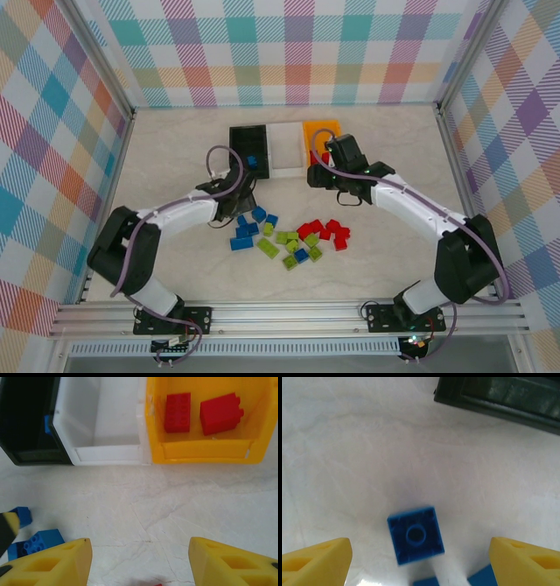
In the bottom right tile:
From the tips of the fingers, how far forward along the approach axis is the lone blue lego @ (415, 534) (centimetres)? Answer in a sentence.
Ignoring sideways offset, the lone blue lego @ (415, 534) is ahead of the fingertips along the approach axis by 1.9 centimetres.
